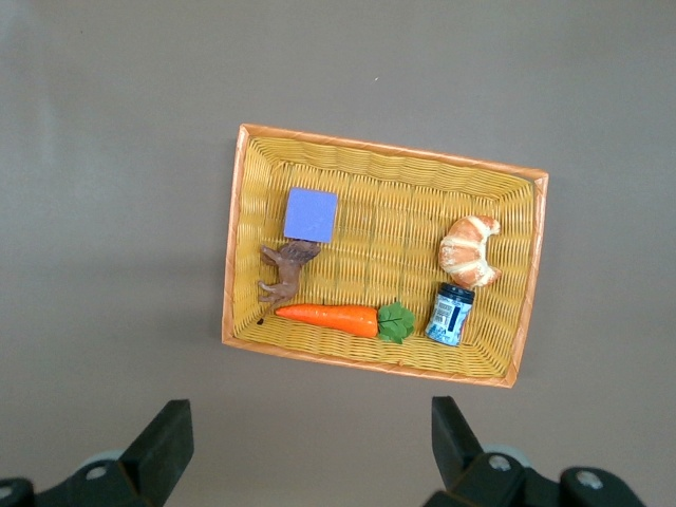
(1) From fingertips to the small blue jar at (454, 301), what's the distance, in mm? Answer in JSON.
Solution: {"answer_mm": 412}
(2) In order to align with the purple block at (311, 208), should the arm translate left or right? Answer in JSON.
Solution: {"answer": "left"}
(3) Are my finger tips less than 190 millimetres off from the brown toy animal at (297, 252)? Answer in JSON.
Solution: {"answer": false}
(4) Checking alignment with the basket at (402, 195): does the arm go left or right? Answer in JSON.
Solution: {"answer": "right"}
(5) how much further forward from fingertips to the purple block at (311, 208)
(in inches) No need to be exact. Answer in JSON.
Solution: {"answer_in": 14}
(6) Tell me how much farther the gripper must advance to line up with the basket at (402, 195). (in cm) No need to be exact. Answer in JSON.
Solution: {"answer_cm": 42}
